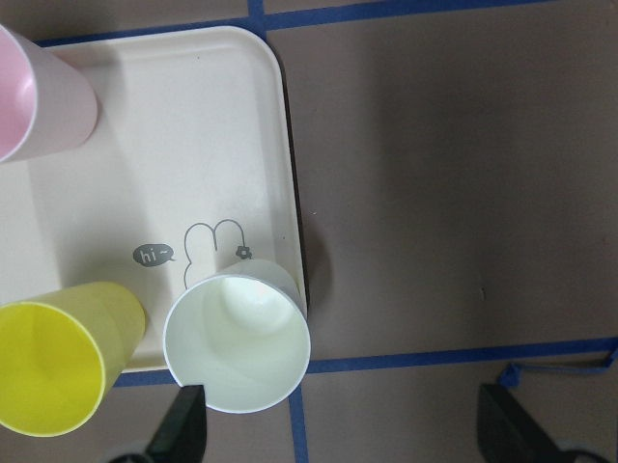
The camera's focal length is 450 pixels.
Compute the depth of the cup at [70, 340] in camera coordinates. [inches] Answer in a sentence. Seen from the camera, the cup at [70, 340] lies at a depth of 11.4 in.
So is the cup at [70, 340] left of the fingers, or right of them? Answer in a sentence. In this image, the cup at [70, 340] sits on the gripper's left.
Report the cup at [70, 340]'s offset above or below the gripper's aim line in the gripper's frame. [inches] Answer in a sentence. The up/down offset of the cup at [70, 340] from the tool axis, in the gripper's own frame, is 1.0 in down.
